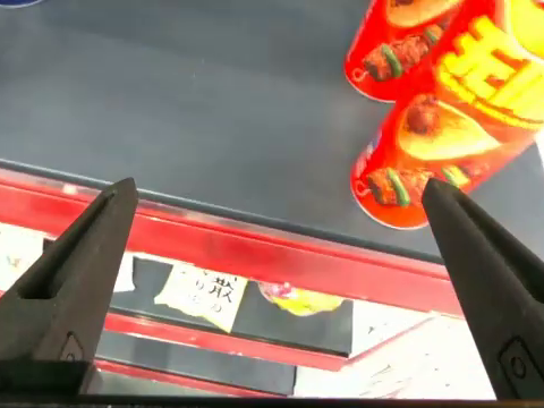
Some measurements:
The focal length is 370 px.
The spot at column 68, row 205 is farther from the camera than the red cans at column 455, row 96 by 5.6 centimetres.
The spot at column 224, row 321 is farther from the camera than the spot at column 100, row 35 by 29.9 centimetres.
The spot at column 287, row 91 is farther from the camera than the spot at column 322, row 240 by 6.7 centimetres.
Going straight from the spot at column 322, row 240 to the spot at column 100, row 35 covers 24.8 centimetres.
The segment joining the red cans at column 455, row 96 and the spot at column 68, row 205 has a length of 22.5 centimetres.
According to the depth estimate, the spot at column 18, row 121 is 24.2 centimetres from the camera.
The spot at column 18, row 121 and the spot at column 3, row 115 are 1.2 centimetres apart.
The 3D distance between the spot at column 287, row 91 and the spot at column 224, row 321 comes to 41.7 centimetres.
